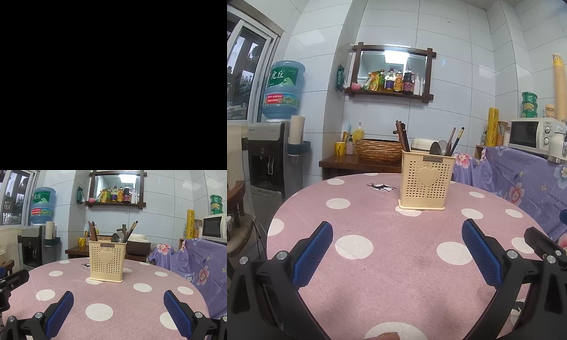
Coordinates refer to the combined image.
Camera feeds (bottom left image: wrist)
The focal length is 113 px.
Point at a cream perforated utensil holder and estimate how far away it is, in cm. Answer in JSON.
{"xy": [107, 261], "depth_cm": 42.2}
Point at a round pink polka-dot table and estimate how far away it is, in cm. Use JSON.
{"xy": [118, 315], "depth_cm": 25.5}
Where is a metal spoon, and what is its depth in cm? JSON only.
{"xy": [118, 237], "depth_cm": 44.7}
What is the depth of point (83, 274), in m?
0.488
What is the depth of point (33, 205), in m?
0.793
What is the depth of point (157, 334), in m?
0.190
